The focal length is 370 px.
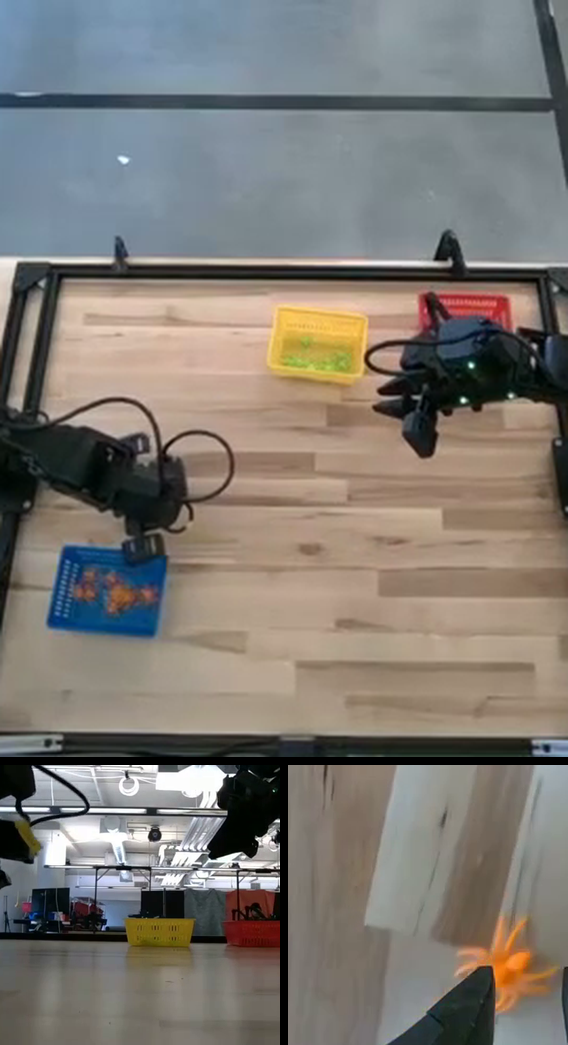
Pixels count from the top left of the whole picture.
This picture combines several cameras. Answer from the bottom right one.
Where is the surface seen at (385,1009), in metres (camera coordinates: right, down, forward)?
(-0.014, 0.036, 0.132)

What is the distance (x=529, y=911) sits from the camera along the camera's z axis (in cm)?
12.1

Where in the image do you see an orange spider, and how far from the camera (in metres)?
(505, 961), 0.123 metres

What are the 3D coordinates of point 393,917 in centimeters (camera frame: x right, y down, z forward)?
(-1.1, 0.4, 12.9)

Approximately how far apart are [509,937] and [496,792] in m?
0.048

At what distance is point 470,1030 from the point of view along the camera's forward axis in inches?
2.60

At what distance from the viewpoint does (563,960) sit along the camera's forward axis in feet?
0.395

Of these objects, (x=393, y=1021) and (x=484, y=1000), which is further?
(x=393, y=1021)

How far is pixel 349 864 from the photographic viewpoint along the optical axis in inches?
5.15

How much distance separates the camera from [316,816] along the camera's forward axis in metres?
0.131

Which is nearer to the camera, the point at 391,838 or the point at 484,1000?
the point at 484,1000

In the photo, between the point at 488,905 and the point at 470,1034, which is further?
the point at 488,905

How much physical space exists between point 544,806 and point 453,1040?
0.279 ft

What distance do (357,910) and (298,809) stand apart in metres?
0.038

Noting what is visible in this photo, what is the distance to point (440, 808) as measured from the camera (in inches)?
4.89

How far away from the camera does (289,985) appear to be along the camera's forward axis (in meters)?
0.137

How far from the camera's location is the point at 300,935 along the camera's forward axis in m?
0.135

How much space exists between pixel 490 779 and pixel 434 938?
0.181ft
